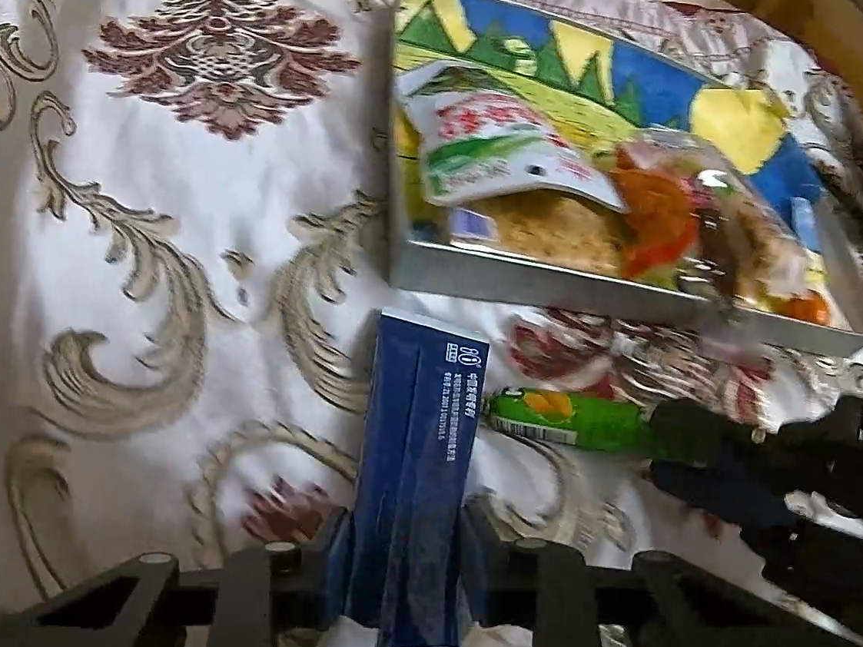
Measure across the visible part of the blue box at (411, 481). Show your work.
Real size: about 2.8 cm
Edge pixels: (358, 476), (464, 487)
Size in pixels = sqrt((464 - 358)^2 + (487 - 476)^2) = 107 px
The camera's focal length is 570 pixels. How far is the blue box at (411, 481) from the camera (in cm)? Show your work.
Distance from the camera = focal length * real size / size in pixels = 570 * 2.8 / 107 = 14.9 cm
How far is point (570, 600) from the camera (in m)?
0.08
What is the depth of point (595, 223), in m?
0.28
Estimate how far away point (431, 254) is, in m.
0.23
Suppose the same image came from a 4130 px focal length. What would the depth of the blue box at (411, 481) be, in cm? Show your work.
Distance from the camera = focal length * real size / size in pixels = 4130 * 2.8 / 107 = 108.1 cm
